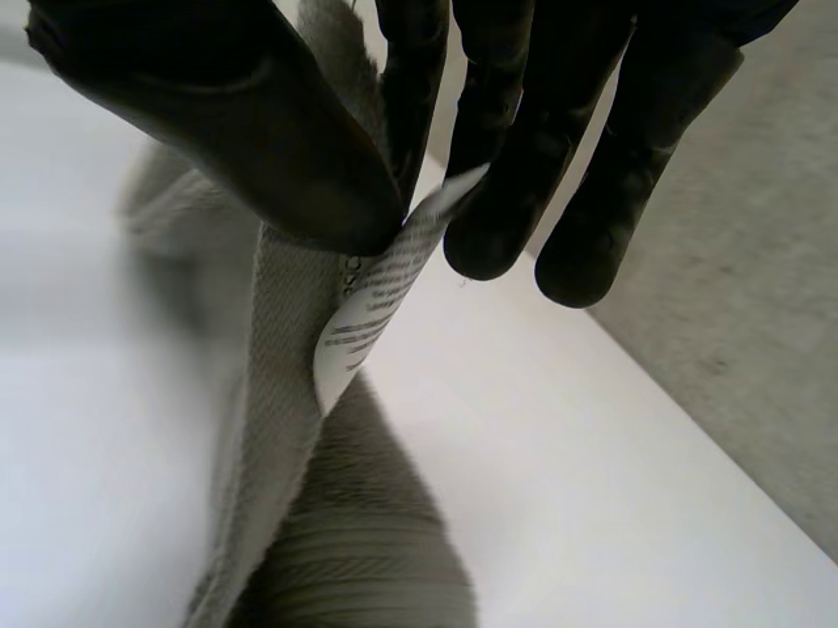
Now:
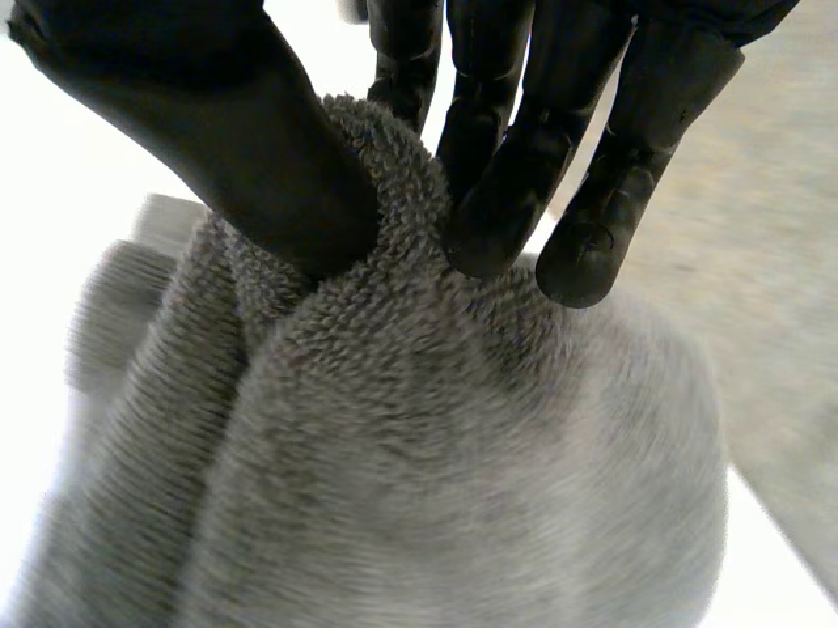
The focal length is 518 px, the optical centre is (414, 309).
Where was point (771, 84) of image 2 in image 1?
out of view
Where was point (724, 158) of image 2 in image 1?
out of view
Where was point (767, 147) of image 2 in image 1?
out of view
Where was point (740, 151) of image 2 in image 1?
out of view
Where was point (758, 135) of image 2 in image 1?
out of view
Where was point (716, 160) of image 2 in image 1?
out of view
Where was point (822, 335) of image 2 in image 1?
out of view
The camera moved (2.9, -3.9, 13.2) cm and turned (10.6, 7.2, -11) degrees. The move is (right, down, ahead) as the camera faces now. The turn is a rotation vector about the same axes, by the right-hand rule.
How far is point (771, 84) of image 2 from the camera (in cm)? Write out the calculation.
Match in image 1: out of view, so can't triangulate
Depth by eye ≈ 57.2 cm
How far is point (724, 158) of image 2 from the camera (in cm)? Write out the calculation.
Match in image 1: out of view, so can't triangulate
Depth by eye ≈ 58.3 cm
